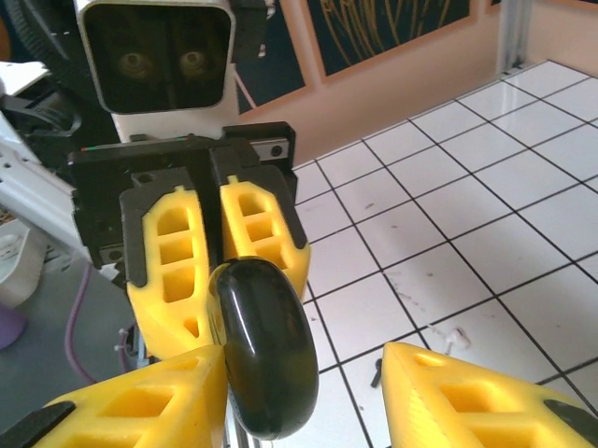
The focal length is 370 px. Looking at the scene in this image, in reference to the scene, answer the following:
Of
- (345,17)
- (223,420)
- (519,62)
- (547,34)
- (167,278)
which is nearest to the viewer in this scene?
(223,420)

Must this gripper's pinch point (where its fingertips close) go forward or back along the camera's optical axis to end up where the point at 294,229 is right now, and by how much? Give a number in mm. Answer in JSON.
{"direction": "forward", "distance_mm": 43}

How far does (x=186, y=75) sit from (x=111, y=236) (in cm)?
8.2

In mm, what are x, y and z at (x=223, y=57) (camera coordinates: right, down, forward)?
(-24, -55, 119)

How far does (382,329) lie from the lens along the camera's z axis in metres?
0.444

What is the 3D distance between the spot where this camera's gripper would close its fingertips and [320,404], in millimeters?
353

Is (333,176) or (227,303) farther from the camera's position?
(333,176)

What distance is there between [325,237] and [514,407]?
1.691ft

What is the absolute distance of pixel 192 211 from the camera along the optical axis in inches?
5.07

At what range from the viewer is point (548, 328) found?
389 millimetres

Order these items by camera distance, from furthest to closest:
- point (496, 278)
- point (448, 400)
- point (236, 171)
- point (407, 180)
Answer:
point (407, 180) → point (496, 278) → point (236, 171) → point (448, 400)

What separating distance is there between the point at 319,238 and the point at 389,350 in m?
0.494

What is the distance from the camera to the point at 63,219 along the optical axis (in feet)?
1.270

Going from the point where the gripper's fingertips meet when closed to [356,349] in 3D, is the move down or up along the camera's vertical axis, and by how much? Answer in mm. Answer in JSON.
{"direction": "down", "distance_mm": 110}

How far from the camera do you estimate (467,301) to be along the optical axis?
436 millimetres

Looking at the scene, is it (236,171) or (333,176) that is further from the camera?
(333,176)

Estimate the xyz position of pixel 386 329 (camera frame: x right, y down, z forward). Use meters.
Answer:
(0.105, 0.123, 0.443)

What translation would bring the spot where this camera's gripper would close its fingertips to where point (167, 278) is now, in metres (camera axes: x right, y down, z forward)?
(-0.044, -0.018, 0.024)

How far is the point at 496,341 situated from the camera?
0.396m

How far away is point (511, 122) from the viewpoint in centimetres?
62.7

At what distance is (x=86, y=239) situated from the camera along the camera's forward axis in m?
0.158

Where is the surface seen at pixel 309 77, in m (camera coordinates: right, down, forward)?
(0.021, -0.287, 0.703)

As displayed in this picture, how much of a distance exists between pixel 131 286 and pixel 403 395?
0.083 meters

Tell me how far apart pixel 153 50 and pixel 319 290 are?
0.431 metres

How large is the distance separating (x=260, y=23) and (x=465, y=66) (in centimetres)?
79.7

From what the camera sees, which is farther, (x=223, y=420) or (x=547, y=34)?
(x=547, y=34)

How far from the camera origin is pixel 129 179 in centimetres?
14.8
